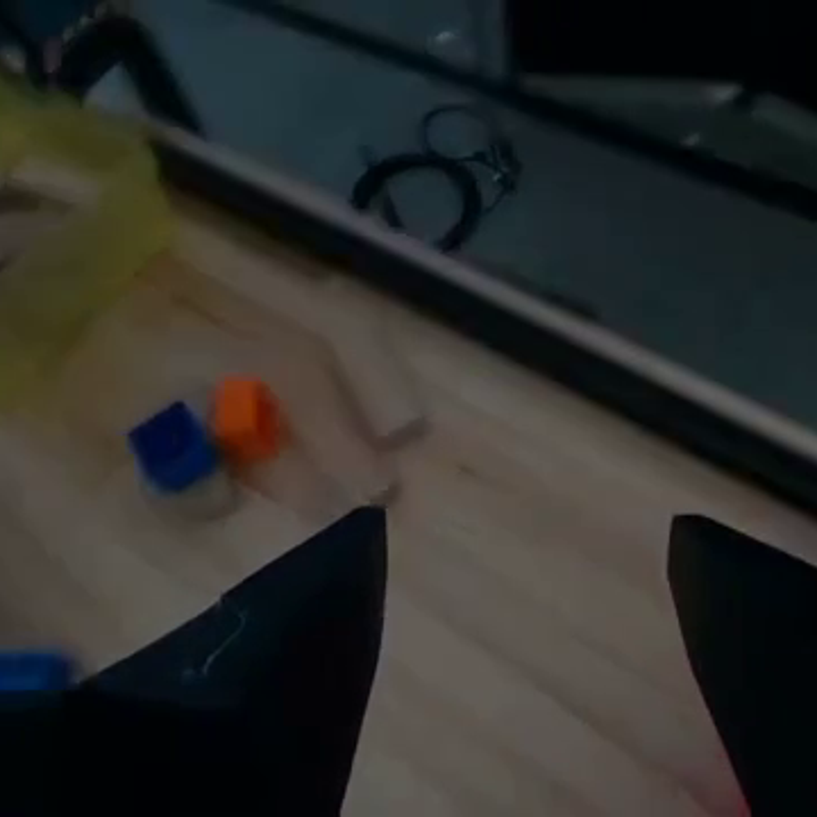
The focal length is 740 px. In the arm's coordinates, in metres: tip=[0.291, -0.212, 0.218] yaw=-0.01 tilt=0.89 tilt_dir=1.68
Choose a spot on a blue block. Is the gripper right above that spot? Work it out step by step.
Blue block: at (171, 443)
Going straight down, the gripper lands at: (573, 729)
Error right in the image ≈ -0.181 m
Error up in the image ≈ 0.123 m
Image right, in the arm's axes = (cos(yaw), sin(yaw)) = (cos(-0.01), sin(-0.01)) = (1.000, -0.010)
Image up, in the arm's axes = (-sin(yaw), cos(yaw)) = (0.010, 1.000)
Move = error right × image right + error up × image up = -0.181 × (1.000, -0.010) + 0.123 × (0.010, 1.000) = (-0.180, 0.125) m
New position = tip + move = (0.291, -0.212) + (-0.180, 0.125) = (0.111, -0.087) m
Distance to move = √((-0.180)² + 0.125²) = 0.219 m
Lined up (within 0.02 m)? 0.219 ≥ 0.02, so no
